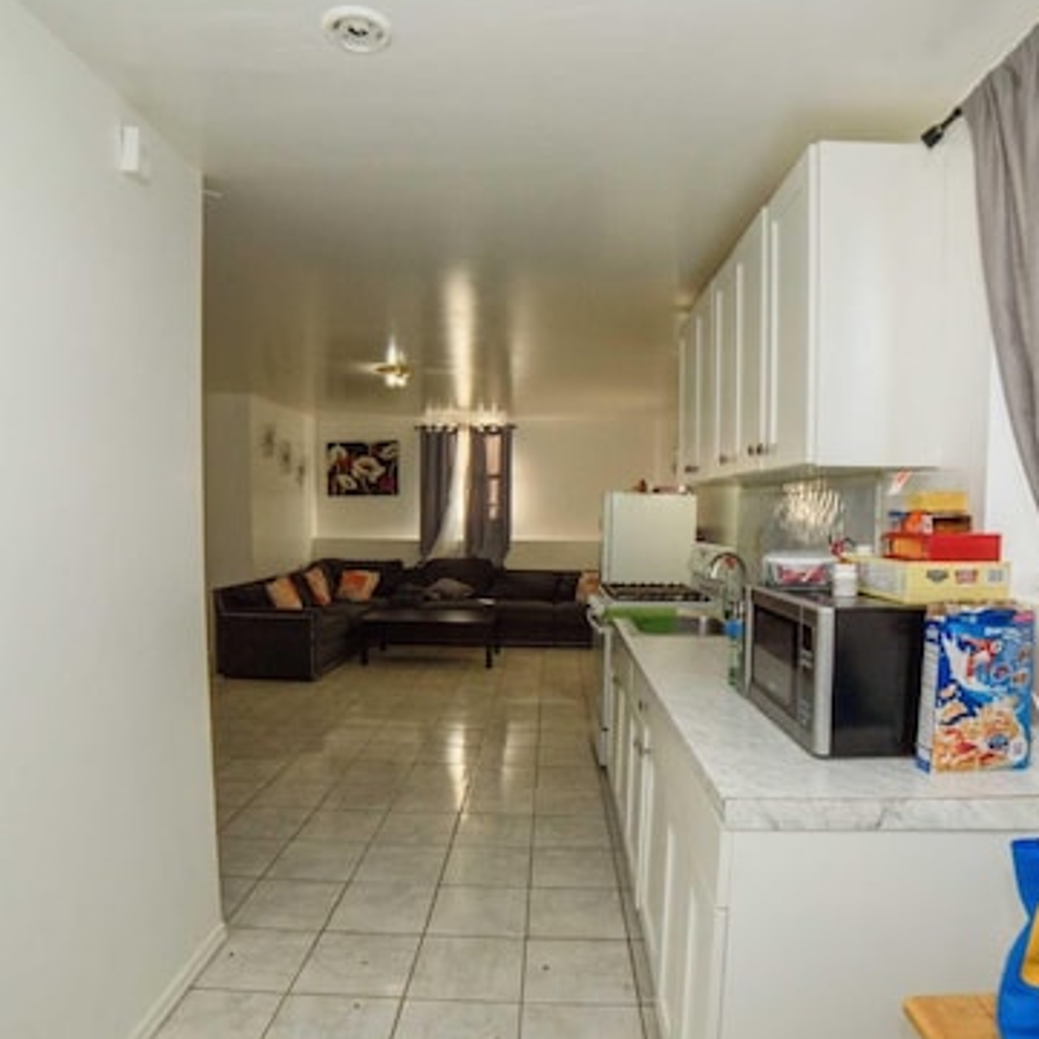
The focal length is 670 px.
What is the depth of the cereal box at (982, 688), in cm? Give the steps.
Edges: (975, 605), (974, 771)
True span ≈ 30.0 cm
Span in pixels = √((975 − 974)² + (771 − 605)²) = 166 px
Distance = focal length × true span / span in pixels = 670 × 30.0 / 166 = 121.1 cm
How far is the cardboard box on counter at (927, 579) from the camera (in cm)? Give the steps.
Edges: (860, 579), (1011, 584)
True span ≈ 27.9 cm
Span in pixels = √((1011 − 860)² + (584 − 579)²) = 151 px
Distance = focal length × true span / span in pixels = 670 × 27.9 / 151 = 123.8 cm
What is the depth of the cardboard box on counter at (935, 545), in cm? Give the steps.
Edges: (883, 547), (1002, 546)
True span ≈ 22.4 cm
Span in pixels = √((1002 − 883)² + (547 − 546)²) = 119 px
Distance = focal length × true span / span in pixels = 670 × 22.4 / 119 = 126.1 cm
